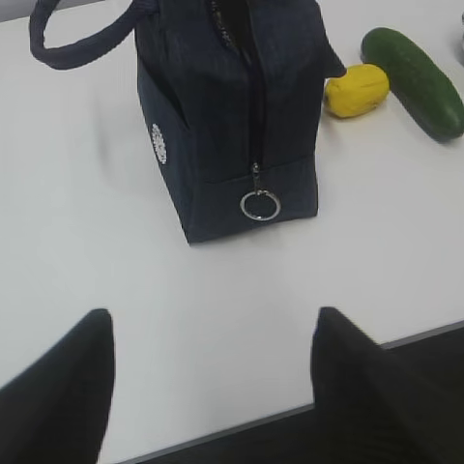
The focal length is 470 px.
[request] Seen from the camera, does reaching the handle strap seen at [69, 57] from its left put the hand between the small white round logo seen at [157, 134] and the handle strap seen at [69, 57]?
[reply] no
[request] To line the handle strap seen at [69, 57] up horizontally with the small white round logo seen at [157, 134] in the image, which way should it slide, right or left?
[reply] right
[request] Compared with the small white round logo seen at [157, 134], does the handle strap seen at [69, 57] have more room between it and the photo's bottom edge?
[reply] yes
